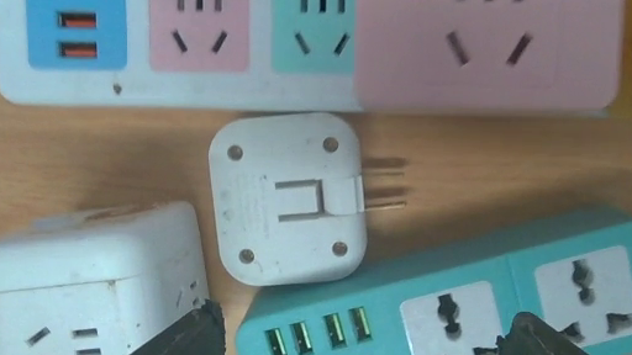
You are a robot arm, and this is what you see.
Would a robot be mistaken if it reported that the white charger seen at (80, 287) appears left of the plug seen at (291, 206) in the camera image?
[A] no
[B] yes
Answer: A
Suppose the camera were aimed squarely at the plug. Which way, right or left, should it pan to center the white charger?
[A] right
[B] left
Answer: B
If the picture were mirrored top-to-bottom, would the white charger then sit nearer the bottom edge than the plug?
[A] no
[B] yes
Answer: A
